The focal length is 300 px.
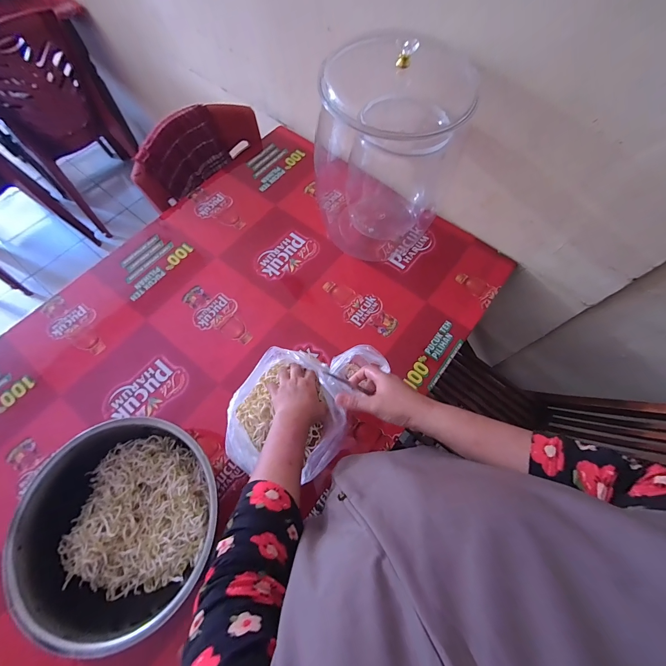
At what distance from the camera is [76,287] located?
0.709m

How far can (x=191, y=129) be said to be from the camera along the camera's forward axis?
0.811 metres

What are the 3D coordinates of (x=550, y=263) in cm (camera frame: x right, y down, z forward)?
(50.3, -16.1, 70.3)

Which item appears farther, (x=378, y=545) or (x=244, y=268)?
(x=244, y=268)

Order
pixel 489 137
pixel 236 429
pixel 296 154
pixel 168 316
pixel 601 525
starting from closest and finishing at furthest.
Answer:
pixel 601 525 < pixel 236 429 < pixel 489 137 < pixel 168 316 < pixel 296 154

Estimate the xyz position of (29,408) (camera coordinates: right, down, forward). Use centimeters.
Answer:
(-61.6, 15.3, 61.6)

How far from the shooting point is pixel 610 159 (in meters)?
0.506

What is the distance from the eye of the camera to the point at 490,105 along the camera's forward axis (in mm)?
544

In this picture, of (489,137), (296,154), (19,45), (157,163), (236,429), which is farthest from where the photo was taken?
(19,45)

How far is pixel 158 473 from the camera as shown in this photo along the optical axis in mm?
538

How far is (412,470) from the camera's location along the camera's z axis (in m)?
0.335

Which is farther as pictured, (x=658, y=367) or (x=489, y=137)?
(x=658, y=367)

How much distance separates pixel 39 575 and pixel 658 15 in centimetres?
114.8

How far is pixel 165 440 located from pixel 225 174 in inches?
28.59

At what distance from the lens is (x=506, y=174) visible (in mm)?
621

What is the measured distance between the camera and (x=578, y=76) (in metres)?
0.481

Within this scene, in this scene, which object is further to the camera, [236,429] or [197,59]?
[197,59]

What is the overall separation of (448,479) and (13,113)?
1837mm

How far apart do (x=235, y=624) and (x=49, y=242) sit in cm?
224.9

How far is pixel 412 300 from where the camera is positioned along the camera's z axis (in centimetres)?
71.6

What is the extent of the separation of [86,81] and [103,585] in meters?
1.819

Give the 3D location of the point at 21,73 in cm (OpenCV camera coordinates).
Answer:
(-109.5, -91.1, 106.9)

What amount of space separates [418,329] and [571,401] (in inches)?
21.69
